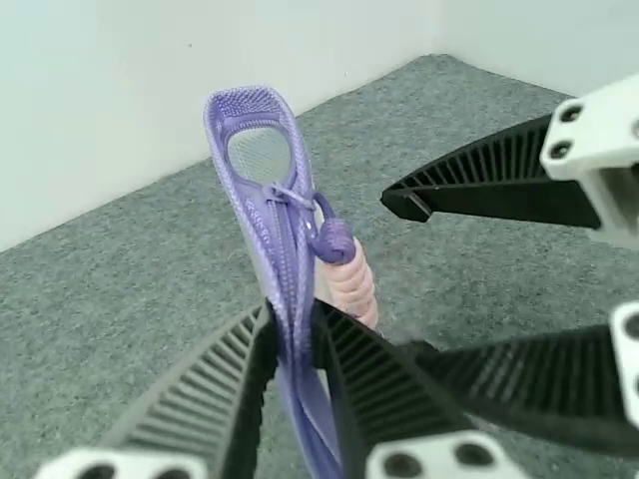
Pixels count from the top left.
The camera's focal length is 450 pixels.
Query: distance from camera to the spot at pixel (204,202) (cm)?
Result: about 49.1 cm
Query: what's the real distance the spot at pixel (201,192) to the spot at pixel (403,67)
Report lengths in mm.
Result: about 411 mm
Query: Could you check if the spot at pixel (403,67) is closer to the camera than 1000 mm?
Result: yes
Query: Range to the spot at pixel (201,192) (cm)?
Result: about 50.6 cm
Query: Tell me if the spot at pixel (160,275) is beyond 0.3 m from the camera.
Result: yes
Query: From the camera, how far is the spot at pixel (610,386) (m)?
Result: about 0.083 m
